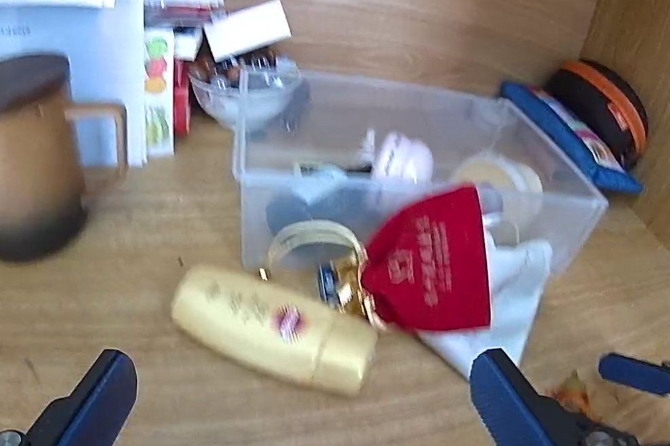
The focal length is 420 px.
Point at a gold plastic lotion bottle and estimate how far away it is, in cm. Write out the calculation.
Position in the image: (279, 332)
Endpoints: (176, 293), (368, 365)
Size in pixels = √((368 - 176)² + (365 - 293)²) = 205 px
Actual size ≈ 10.3 cm
Depth = focal length × actual size / size in pixels = 420 × 10.3 / 205 = 21.1 cm
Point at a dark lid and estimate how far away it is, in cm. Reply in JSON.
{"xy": [11, 84], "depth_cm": 17.5}
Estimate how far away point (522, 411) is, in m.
0.08
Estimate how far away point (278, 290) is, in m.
0.22
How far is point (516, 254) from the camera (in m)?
0.22
